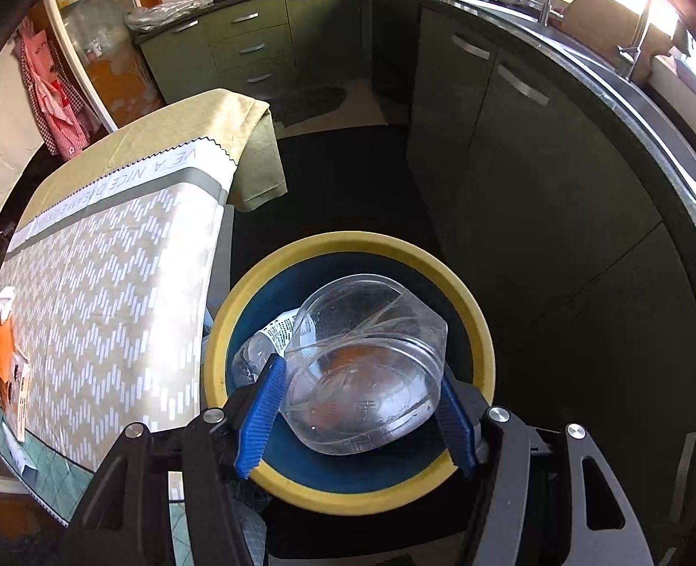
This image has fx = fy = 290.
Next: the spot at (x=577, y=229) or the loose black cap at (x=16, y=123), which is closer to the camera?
loose black cap not found

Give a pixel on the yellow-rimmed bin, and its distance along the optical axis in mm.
(x=354, y=242), 247 millimetres

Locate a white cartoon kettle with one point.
white cartoon kettle not found

